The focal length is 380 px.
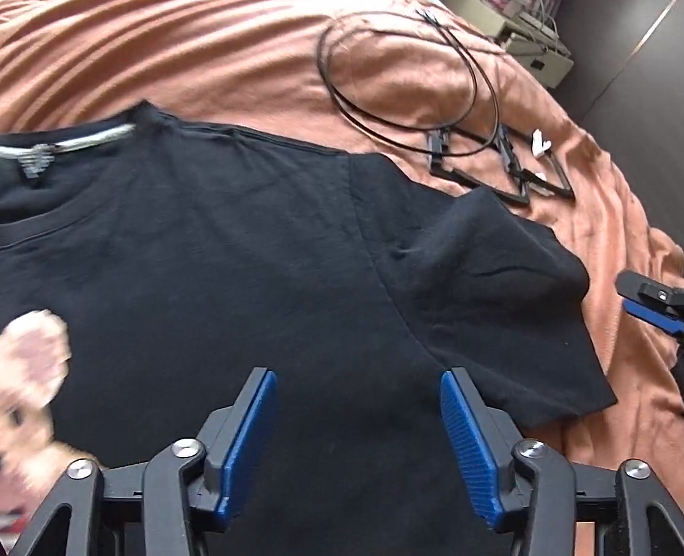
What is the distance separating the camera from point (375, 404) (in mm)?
182

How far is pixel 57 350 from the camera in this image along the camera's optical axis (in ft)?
0.49

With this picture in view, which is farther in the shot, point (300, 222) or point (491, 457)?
point (300, 222)

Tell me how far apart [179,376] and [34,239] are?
0.423ft

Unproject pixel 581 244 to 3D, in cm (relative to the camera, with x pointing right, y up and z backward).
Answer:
(23.9, 3.3, -32.0)

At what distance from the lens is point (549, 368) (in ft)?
0.72

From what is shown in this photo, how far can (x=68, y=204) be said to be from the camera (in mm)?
188

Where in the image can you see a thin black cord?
[401, 79]

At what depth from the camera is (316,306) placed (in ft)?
0.67

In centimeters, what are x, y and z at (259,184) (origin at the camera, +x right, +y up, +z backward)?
(-5.4, 6.2, -23.8)

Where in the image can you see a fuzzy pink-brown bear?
(4,402)

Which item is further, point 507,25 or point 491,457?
point 507,25

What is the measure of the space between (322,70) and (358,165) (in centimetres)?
11.5

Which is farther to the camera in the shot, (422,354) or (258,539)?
(422,354)

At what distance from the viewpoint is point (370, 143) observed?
29.9 centimetres

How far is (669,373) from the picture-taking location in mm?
261

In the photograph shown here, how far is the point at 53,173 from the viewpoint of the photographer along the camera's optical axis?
0.19m

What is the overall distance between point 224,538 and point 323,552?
4.4cm

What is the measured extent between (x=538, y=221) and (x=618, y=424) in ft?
0.64
